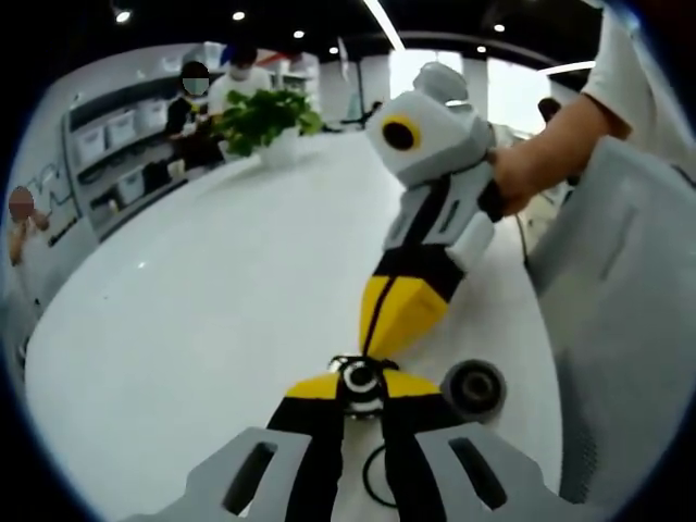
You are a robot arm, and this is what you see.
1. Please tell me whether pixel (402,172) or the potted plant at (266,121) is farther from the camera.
The potted plant at (266,121) is the more distant one.
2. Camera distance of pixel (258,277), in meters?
Maybe 0.233 meters.
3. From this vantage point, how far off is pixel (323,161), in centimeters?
It's roughly 67.6 centimeters from the lens.
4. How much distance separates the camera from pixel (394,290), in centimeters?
I'd say 12.5 centimeters.
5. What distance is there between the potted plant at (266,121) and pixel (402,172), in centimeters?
About 60.4 centimeters, straight-line.
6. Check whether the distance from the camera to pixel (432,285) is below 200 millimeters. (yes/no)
Yes
